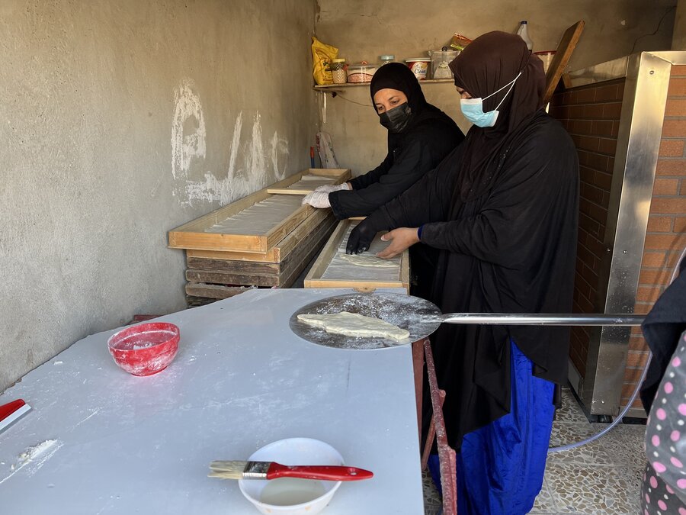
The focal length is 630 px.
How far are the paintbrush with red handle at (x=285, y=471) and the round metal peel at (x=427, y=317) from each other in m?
about 0.57 m

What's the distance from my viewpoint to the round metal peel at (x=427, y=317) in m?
about 1.36 m

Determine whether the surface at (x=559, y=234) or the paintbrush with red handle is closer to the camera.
the paintbrush with red handle

